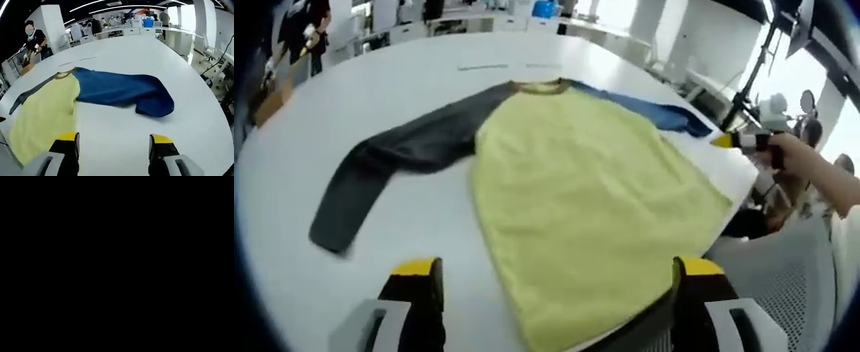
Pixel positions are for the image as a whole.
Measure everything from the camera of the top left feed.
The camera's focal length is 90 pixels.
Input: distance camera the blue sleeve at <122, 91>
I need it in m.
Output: 0.215 m.
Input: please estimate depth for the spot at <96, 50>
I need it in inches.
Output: 23.2 in.
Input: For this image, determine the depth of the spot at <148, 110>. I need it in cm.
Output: 16.7 cm.
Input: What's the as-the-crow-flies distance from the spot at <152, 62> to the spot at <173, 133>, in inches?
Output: 9.7 in.
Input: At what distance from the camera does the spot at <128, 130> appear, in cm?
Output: 14.6 cm.
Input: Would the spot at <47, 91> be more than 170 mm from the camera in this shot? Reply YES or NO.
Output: YES.
